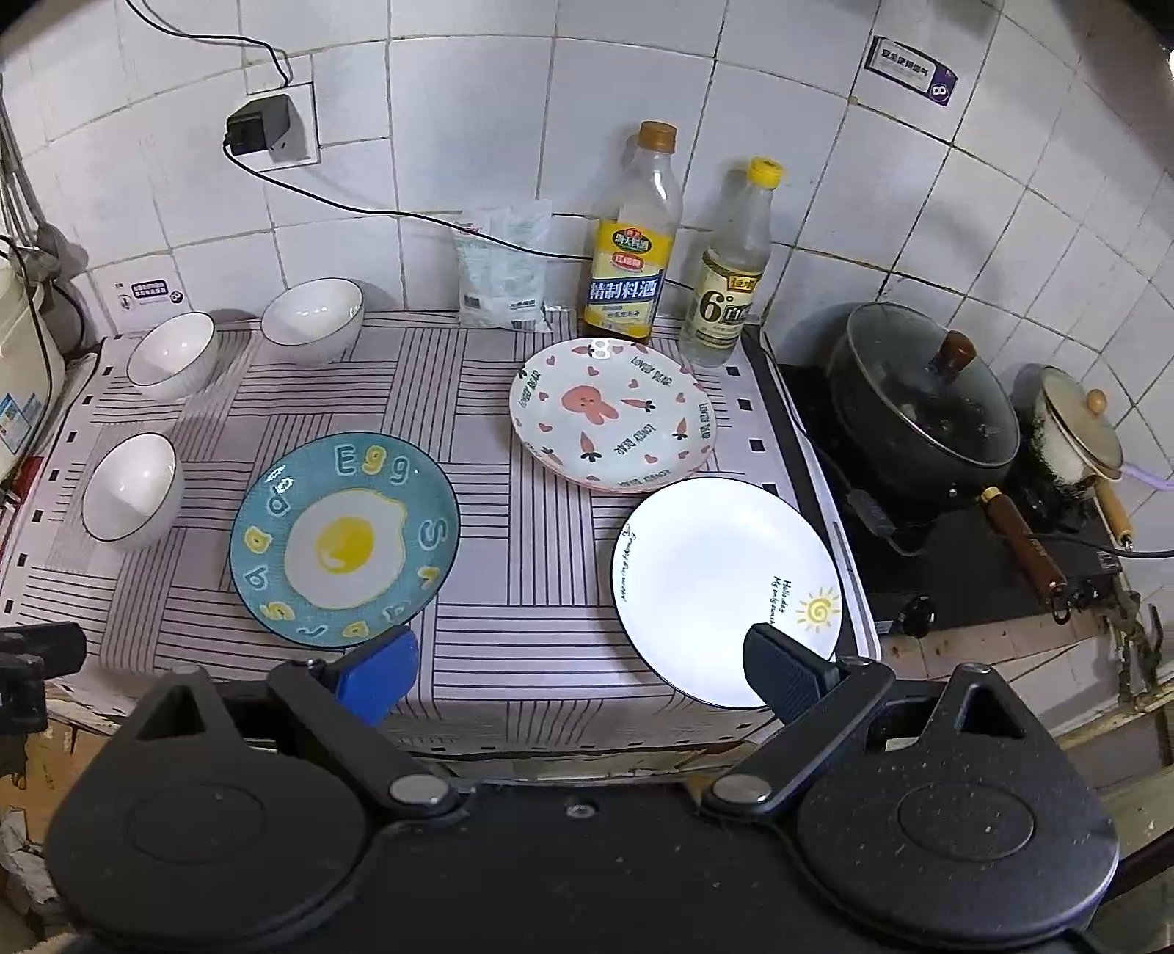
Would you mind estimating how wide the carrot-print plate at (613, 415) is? 19.5 cm
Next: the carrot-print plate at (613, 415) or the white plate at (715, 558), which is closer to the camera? the white plate
